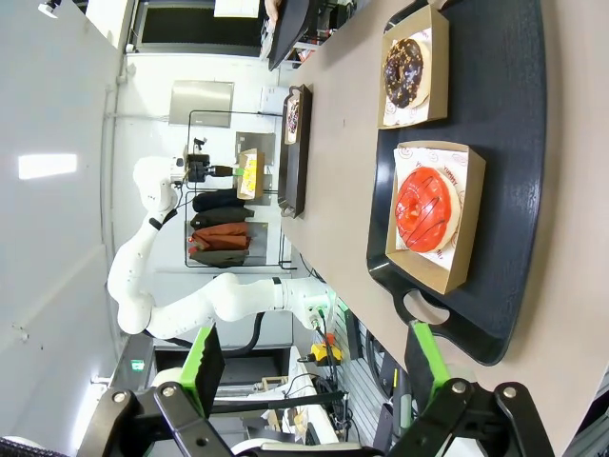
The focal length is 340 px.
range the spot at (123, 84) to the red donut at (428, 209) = 4501 mm
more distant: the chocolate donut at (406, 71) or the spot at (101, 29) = the spot at (101, 29)
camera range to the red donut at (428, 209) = 345 mm
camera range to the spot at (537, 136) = 238 mm
